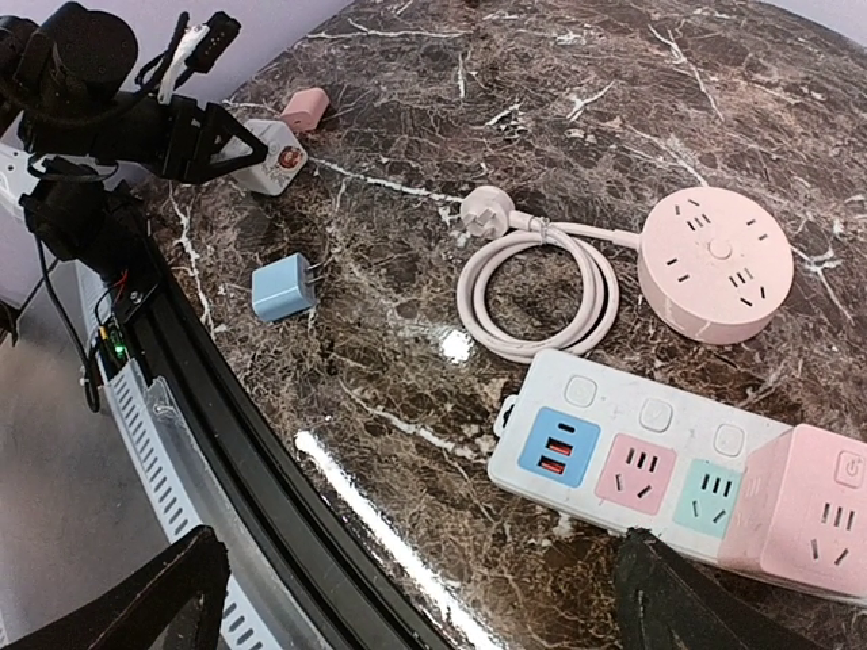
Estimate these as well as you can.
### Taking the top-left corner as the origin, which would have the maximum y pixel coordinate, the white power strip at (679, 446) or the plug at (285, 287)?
The white power strip.

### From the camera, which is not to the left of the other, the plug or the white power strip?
The white power strip.

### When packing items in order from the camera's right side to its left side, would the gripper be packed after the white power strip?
Yes.

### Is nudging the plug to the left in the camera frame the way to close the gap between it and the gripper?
No.

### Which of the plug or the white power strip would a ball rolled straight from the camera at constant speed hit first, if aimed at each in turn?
The white power strip.

